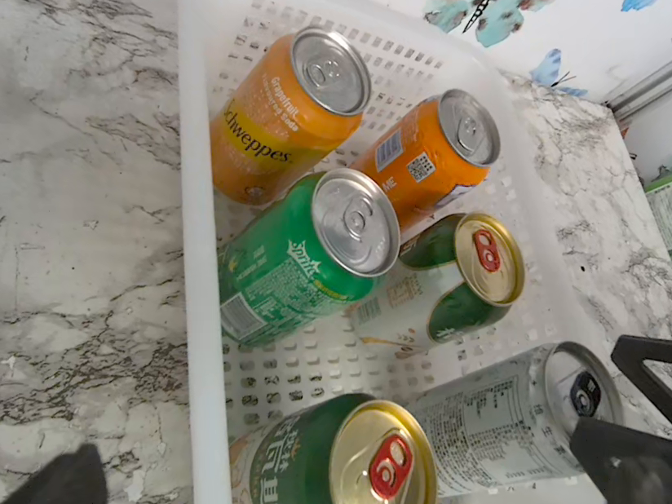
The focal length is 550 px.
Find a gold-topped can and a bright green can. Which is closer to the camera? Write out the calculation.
Gold-topped can: at (453, 286), depth ≈ 29.8 cm
Bright green can: at (307, 258), depth ≈ 25.2 cm
Depths: 25.2 < 29.8
Answer: bright green can
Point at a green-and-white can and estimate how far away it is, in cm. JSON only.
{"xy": [333, 473], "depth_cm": 20.2}
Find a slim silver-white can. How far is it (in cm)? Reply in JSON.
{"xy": [497, 418], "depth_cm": 26.3}
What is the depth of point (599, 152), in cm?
72.0
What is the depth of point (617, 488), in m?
0.09
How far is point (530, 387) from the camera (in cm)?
25.2
